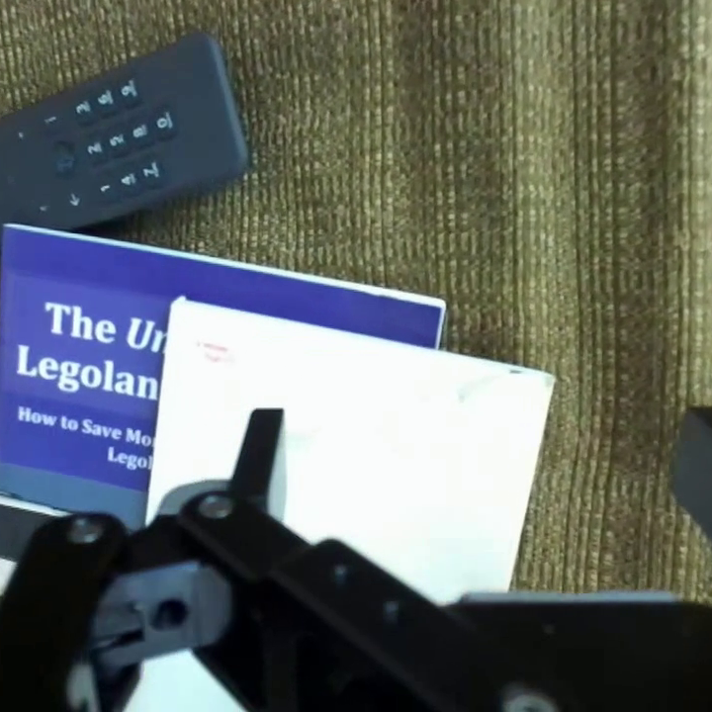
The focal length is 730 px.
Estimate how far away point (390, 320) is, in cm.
23.2
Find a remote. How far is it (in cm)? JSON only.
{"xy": [131, 141], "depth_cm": 23.9}
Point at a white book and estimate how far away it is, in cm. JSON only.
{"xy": [411, 421], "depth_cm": 23.3}
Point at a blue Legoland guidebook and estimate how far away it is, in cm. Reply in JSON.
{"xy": [91, 288], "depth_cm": 25.2}
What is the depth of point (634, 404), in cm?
22.0
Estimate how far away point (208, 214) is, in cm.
25.7
